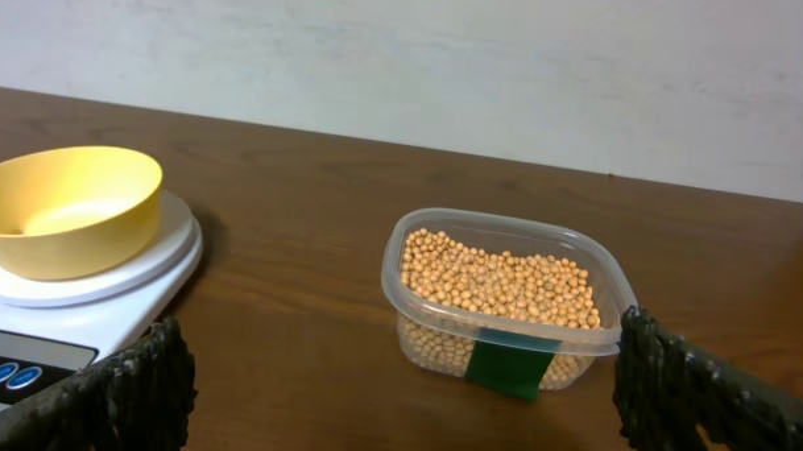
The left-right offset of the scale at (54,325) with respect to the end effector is 210 millimetres left.
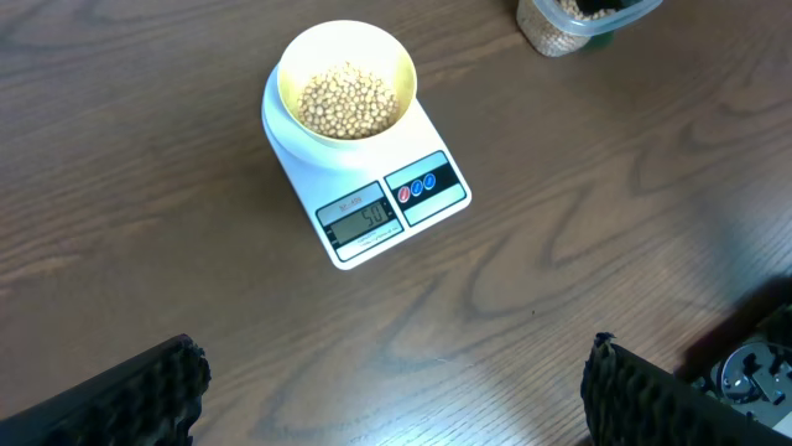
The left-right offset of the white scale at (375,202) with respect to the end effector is 23 millimetres left.
